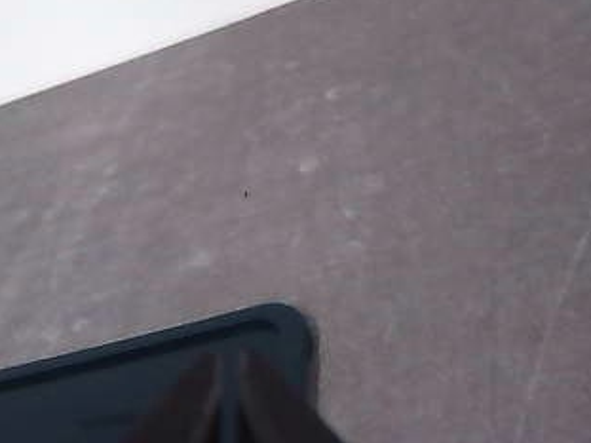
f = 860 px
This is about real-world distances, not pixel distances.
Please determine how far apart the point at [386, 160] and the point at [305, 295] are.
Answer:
10.9 cm
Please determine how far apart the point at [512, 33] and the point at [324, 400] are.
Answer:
30.2 cm
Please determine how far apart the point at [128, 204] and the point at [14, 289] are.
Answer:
9.0 cm
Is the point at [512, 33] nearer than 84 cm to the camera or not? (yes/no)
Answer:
Yes.
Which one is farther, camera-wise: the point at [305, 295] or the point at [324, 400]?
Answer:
I'd go with the point at [305, 295].
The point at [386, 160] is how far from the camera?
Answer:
The point at [386, 160] sits about 49.0 cm away.
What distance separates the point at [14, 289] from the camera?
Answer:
Approximately 52.1 cm.
